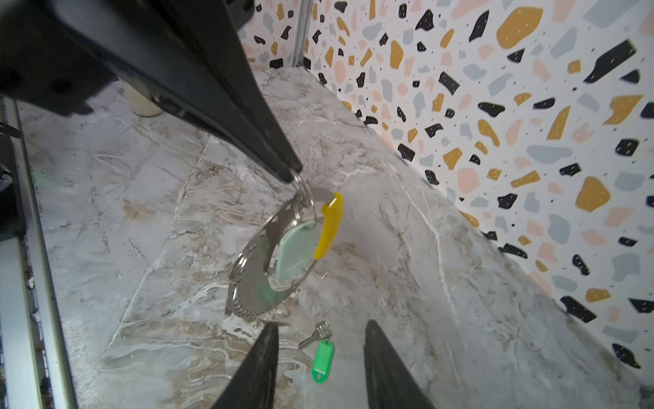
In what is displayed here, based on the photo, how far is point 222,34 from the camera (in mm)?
73

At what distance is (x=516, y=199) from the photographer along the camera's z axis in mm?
516

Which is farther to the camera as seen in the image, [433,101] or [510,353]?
[433,101]

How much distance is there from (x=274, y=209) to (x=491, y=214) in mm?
525

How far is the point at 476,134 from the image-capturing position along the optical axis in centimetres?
53.6

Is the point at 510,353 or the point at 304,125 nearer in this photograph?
the point at 510,353

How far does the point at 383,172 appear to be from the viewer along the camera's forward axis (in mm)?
601

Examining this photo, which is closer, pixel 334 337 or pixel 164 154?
pixel 334 337

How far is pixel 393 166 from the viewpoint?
63.0 centimetres

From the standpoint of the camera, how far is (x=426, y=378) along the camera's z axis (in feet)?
1.11

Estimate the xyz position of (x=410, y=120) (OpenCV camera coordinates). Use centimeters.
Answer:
(24.8, -21.3, 63.9)

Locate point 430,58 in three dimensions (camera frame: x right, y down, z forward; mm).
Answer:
(264, -323, 551)

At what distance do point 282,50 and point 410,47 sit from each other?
0.46 metres

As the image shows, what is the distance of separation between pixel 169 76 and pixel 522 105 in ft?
2.01

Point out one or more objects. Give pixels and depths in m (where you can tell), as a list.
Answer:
- pale mint tag (295, 251)
- hoop (254, 283)
- bright green tag (322, 357): 0.316 m

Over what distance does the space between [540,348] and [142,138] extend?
846 mm

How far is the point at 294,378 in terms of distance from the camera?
0.30 m

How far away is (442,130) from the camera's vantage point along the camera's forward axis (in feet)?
1.92
